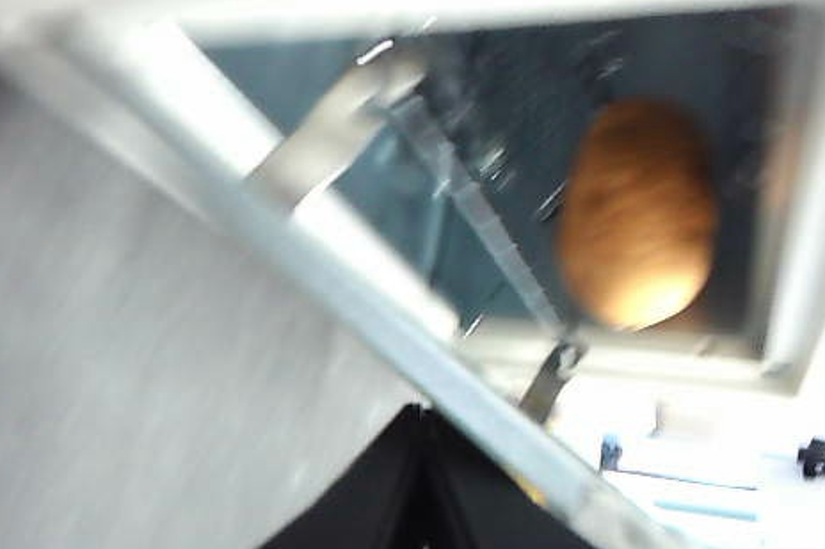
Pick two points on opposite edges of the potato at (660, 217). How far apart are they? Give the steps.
Physical span ≈ 5.6 cm
Edges: (563, 205), (717, 224)
Span in pixels = sqrt((717 - 563)^2 + (224 - 205)^2) = 155 px
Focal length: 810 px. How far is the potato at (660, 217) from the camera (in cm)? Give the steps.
Depth = focal length * physical span / span in pixels = 810 * 5.6 / 155 = 29.3 cm
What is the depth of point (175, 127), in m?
0.158
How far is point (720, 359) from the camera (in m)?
0.361
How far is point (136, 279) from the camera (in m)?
0.254
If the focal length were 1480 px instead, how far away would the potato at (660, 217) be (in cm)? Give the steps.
Depth = focal length * physical span / span in pixels = 1480 * 5.6 / 155 = 53.5 cm
